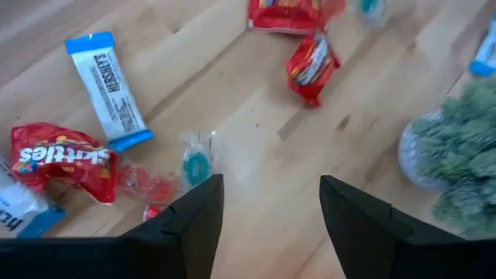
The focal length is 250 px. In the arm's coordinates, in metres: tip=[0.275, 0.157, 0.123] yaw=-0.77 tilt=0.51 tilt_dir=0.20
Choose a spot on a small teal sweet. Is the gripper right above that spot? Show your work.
Small teal sweet: at (195, 163)
Going straight down, the gripper lands at: (219, 170)
Error right in the picture ≈ -0.023 m
Error up in the picture ≈ 0.007 m
Picture right, in the arm's axes = (cos(yaw), sin(yaw)) = (cos(-0.77), sin(-0.77)) = (0.718, -0.696)
Picture up, in the arm's axes = (-sin(yaw), cos(yaw)) = (0.696, 0.718)
Move = error right · picture right + error up · picture up = -0.023 · (0.718, -0.696) + 0.007 · (0.696, 0.718) = (-0.012, 0.021) m
Target = tip + move = (0.275, 0.157) + (-0.012, 0.021) = (0.263, 0.178) m
Length of the move = √((-0.012)² + 0.021²) = 0.024 m
Lined up (within 0.02 m)? 0.024 ≥ 0.02, so no
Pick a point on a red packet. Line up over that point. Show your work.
Red packet: at (62, 159)
Going straight down, the gripper lands at: (219, 170)
Error right in the picture ≈ -0.114 m
Error up in the picture ≈ 0.011 m
Picture right, in the arm's axes = (cos(yaw), sin(yaw)) = (cos(-0.77), sin(-0.77)) = (0.718, -0.696)
Picture up, in the arm's axes = (-sin(yaw), cos(yaw)) = (0.696, 0.718)
Move = error right · picture right + error up · picture up = -0.114 · (0.718, -0.696) + 0.011 · (0.696, 0.718) = (-0.074, 0.087) m
Target = tip + move = (0.275, 0.157) + (-0.074, 0.087) = (0.201, 0.244) m
Length of the move = √((-0.074)² + 0.087²) = 0.114 m
Lined up to begin with (within 0.02 m)? 0.114 ≥ 0.02, so no
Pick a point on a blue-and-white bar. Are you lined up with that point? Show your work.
Blue-and-white bar: at (108, 89)
Going straight down, the gripper lands at: (219, 170)
Error right in the picture ≈ -0.090 m
Error up in the picture ≈ 0.066 m
Picture right, in the arm's axes = (cos(yaw), sin(yaw)) = (cos(-0.77), sin(-0.77)) = (0.718, -0.696)
Picture up, in the arm's axes = (-sin(yaw), cos(yaw)) = (0.696, 0.718)
Move = error right · picture right + error up · picture up = -0.090 · (0.718, -0.696) + 0.066 · (0.696, 0.718) = (-0.019, 0.110) m
Target = tip + move = (0.275, 0.157) + (-0.019, 0.110) = (0.256, 0.267) m
Length of the move = √((-0.019)² + 0.110²) = 0.112 m
Lined up (within 0.02 m)? 0.112 ≥ 0.02, so no
